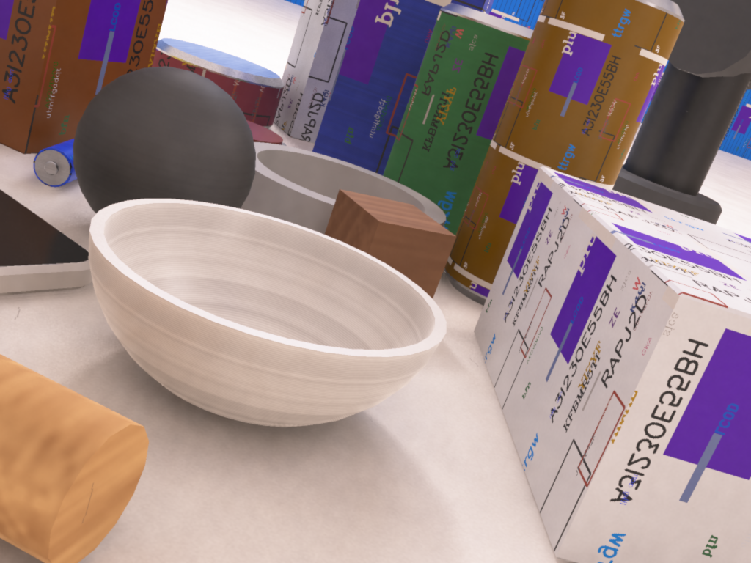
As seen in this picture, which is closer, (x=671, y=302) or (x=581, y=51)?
(x=671, y=302)

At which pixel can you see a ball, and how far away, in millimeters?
[163, 141], 255 millimeters

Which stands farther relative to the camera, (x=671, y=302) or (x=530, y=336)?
(x=530, y=336)

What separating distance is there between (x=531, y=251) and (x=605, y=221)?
5.2cm

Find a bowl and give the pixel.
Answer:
(261,295)

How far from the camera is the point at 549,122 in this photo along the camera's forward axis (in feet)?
1.066

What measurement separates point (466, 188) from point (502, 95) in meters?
0.047

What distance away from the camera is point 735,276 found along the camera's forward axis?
210 mm

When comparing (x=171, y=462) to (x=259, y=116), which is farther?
(x=259, y=116)

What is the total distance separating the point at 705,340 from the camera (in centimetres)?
17.2

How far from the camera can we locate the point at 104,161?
0.844ft

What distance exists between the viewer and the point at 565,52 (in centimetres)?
31.9

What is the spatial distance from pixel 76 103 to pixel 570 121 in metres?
0.199

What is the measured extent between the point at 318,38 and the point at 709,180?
48.26 inches

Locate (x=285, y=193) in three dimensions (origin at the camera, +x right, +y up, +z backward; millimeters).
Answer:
(-34, 34, -326)

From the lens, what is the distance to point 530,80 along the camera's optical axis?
331 millimetres

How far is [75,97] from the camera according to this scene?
0.349 metres

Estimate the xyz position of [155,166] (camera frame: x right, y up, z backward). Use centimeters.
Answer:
(-6.6, 3.5, -25.5)

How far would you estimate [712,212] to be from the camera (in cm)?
73.2
